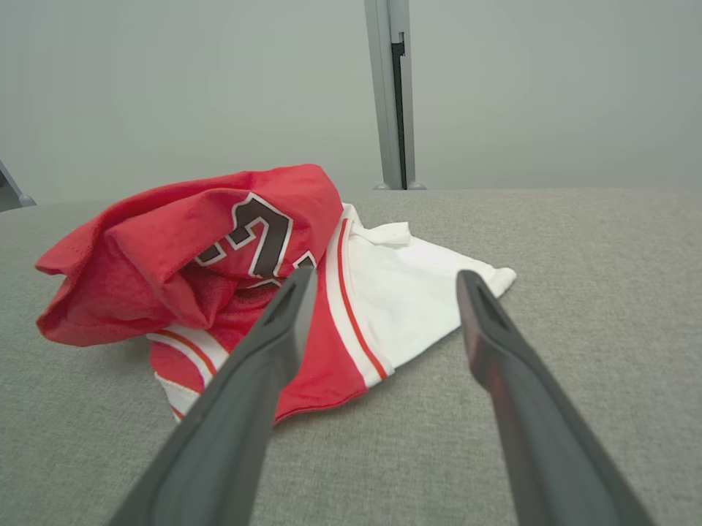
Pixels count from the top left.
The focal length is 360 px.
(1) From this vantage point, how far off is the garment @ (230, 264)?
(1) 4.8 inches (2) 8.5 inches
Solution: (2) 8.5 inches
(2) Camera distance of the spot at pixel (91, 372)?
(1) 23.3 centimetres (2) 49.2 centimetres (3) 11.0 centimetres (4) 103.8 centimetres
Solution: (1) 23.3 centimetres
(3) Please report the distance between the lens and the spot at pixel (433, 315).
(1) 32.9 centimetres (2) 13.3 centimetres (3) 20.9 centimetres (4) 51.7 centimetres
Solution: (3) 20.9 centimetres
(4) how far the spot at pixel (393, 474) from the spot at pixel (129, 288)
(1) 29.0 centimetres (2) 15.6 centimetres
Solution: (2) 15.6 centimetres
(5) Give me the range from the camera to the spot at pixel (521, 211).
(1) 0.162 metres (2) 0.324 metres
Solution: (2) 0.324 metres
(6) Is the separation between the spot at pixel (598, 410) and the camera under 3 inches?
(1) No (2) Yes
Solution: (1) No
